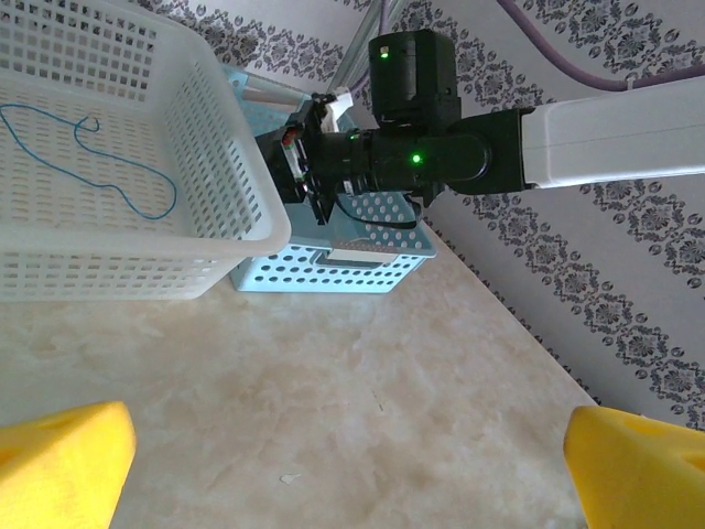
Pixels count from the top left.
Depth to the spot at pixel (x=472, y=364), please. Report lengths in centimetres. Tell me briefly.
The distance between the lens and the spot at pixel (x=472, y=364) is 49.7 centimetres.
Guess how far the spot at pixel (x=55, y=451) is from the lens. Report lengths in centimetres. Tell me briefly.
Measured from the camera, the spot at pixel (x=55, y=451) is 7.1 centimetres away.
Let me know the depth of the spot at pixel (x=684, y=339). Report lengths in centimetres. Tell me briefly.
The estimated depth of the spot at pixel (x=684, y=339) from the camera is 56.3 centimetres.
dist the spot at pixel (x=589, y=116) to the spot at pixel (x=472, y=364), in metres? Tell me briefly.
From the spot at pixel (x=589, y=116) to the spot at pixel (x=472, y=364) it is 0.305 metres.
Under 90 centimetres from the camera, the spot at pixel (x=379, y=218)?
yep
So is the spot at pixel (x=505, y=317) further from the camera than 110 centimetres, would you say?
nope
